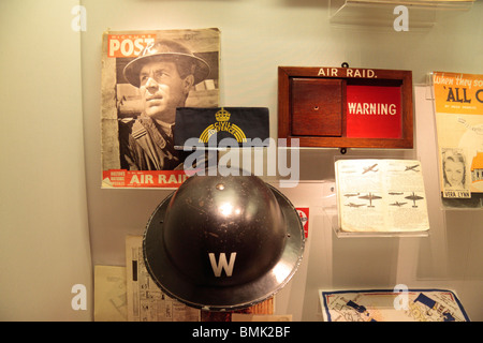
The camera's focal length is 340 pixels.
Q1. Could you tell me the width of the magazine cover at (152, 101) (mm)?
A1. 256 mm

Q2. Estimate the black helmet at (222, 242)'s real width, not how big it looks in the image. Measure in mm.
A2. 283 mm

Q3. Bigger object, the magazine cover at (152, 101) or the wooden box sign at (346, 107)? answer pls
A3. the magazine cover

Q4. What distance separates the magazine cover at (152, 101) from the black helmet at (222, 242) (mm)?
A4. 366 mm

Q5. Out of the black helmet at (222, 242) and the wooden box sign at (346, 107), which one is the farther away?
A5. the wooden box sign

